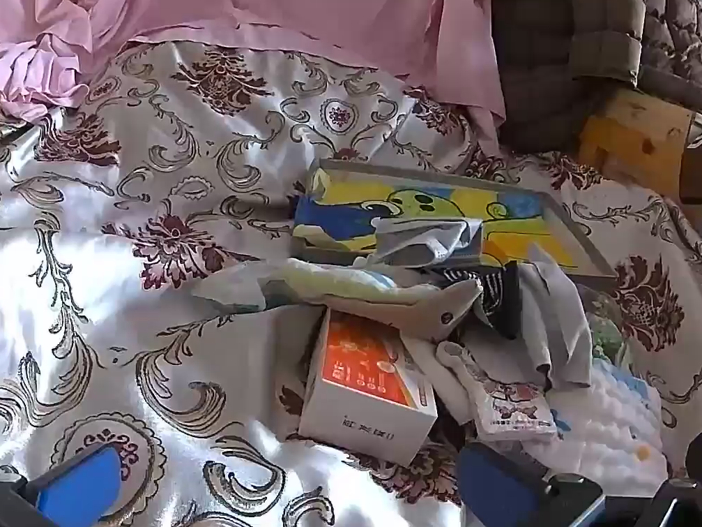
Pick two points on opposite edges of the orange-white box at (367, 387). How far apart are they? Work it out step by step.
Physical span ≈ 8.3 cm
Opposite edges: (309, 370), (436, 408)
Span in pixels = √((436 - 309)² + (408 - 370)²) = 133 px
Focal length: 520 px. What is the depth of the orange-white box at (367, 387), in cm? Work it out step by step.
Depth = focal length · physical span / span in pixels = 520 · 8.3 / 133 = 32.5 cm
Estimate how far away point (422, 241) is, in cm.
37.7
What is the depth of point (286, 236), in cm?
59.1
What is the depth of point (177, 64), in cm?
78.2
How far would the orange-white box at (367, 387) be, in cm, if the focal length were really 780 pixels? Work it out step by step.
Depth = focal length · physical span / span in pixels = 780 · 8.3 / 133 = 48.7 cm
